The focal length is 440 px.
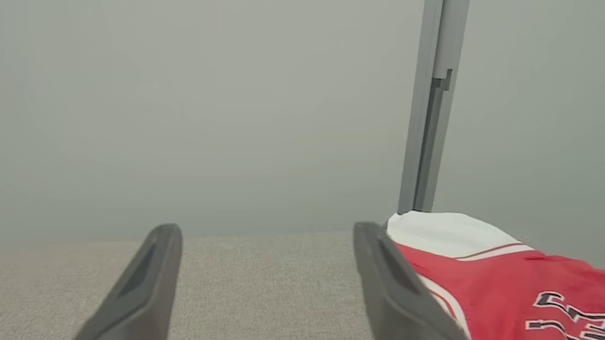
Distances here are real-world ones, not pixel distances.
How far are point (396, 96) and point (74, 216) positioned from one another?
0.554 meters

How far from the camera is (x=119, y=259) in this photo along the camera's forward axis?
41.4 centimetres

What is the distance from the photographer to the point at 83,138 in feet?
2.120

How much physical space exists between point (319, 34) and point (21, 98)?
1.464 feet

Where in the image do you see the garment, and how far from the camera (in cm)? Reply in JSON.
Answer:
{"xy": [594, 327], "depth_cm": 31.9}

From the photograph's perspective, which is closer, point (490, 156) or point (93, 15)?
point (93, 15)

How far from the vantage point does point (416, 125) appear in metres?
0.744

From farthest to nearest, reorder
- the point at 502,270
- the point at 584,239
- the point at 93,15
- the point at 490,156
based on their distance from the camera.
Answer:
the point at 490,156 → the point at 93,15 → the point at 584,239 → the point at 502,270

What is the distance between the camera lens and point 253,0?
62.6 centimetres

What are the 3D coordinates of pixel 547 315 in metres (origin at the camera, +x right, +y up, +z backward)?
(0.176, -0.105, -0.322)

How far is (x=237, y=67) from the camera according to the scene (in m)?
0.654

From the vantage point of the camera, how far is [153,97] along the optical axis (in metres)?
0.645

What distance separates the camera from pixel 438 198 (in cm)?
81.3

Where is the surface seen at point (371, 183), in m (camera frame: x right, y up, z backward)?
(0.116, -0.024, -0.762)

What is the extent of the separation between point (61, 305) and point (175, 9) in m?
0.432

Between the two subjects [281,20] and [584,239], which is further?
[281,20]

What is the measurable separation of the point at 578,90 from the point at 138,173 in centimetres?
74.2

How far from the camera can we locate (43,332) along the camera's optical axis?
12.05 inches
